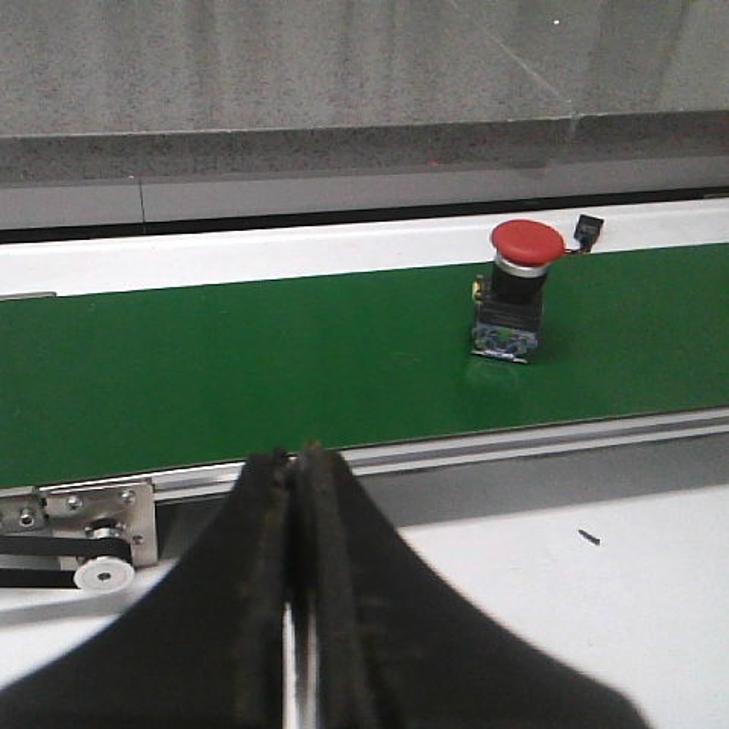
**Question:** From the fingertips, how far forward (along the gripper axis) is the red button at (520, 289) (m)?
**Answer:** 0.303 m in the pointing direction.

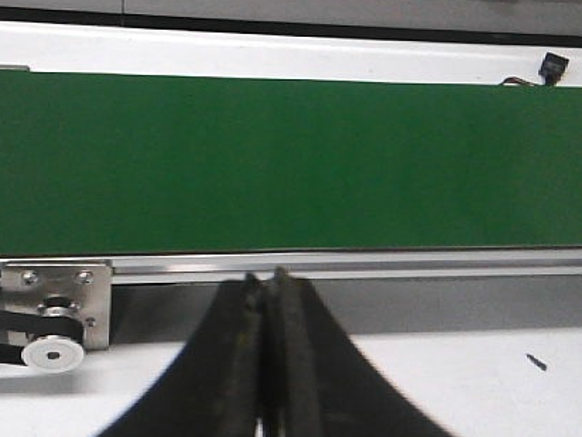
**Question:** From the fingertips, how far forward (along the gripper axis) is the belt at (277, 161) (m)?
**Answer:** 0.280 m in the pointing direction.

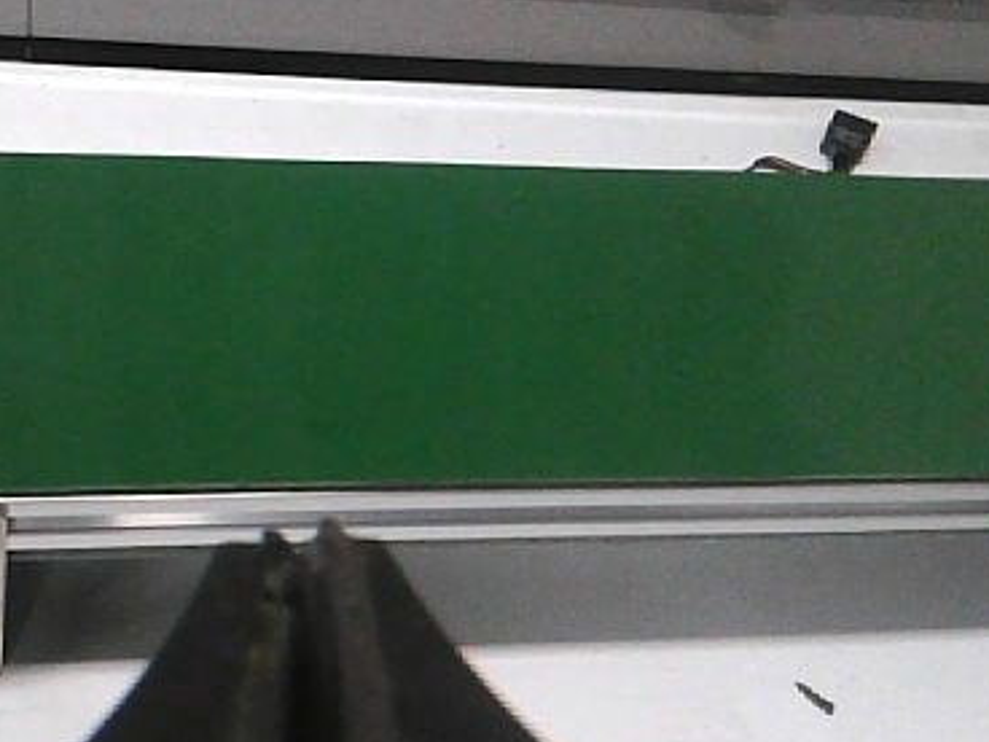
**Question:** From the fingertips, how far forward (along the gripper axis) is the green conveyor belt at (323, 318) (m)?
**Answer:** 0.280 m in the pointing direction.

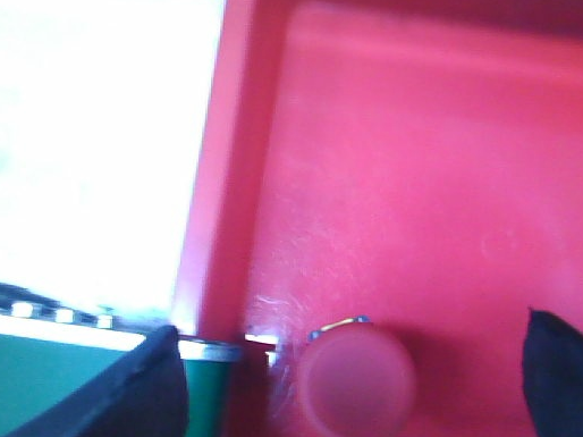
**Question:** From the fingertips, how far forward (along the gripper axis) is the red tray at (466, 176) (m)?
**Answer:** 0.156 m in the pointing direction.

